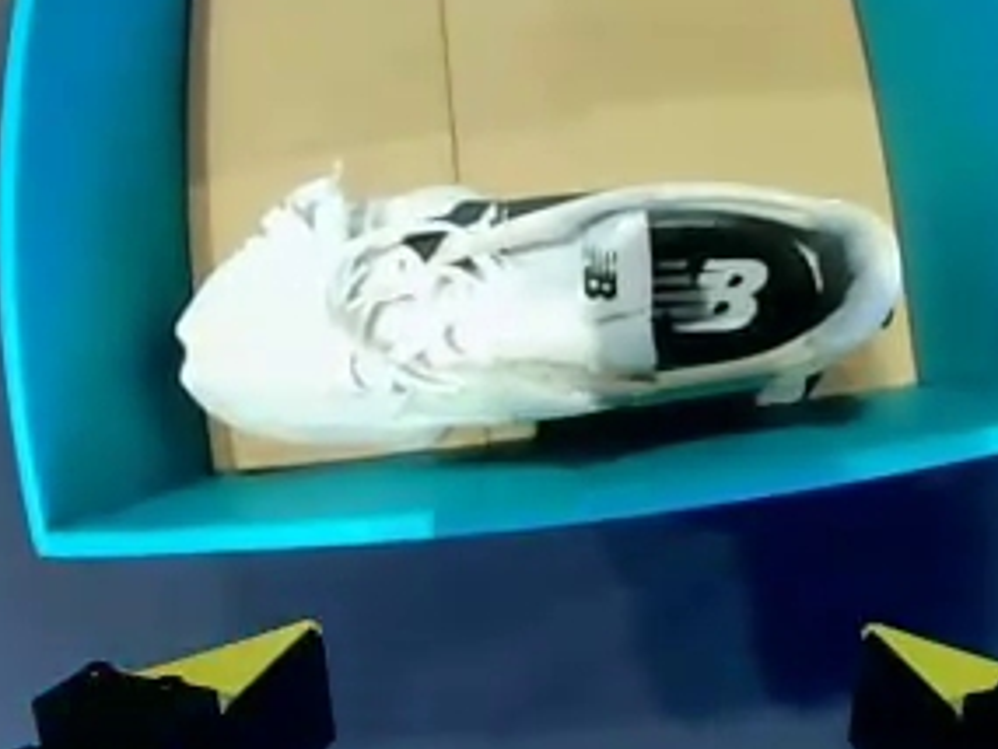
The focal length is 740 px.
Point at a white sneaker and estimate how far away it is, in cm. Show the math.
Pixel: (411, 316)
Edges: (537, 418), (541, 201)
Span in pixels = sqrt((541 - 537)**2 + (418 - 201)**2) = 217 px
Real span ~ 7.2 cm
Distance from the camera = focal length * real span / span in pixels = 740 * 7.2 / 217 = 24.6 cm
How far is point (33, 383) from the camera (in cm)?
20.5
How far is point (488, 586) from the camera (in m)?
0.344
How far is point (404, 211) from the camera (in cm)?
25.6
